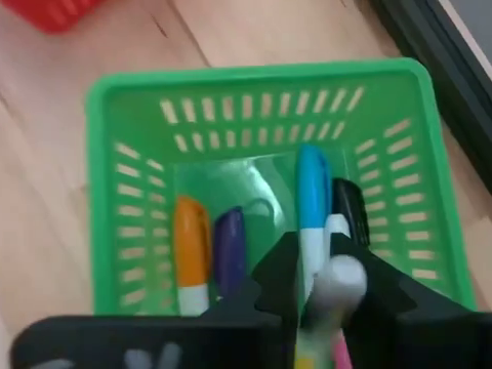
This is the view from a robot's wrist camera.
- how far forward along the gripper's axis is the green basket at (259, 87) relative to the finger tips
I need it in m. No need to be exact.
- Still 0.02 meters.
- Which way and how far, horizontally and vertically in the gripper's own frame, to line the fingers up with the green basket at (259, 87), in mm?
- Move 18 millimeters to the left and 47 millimeters up.
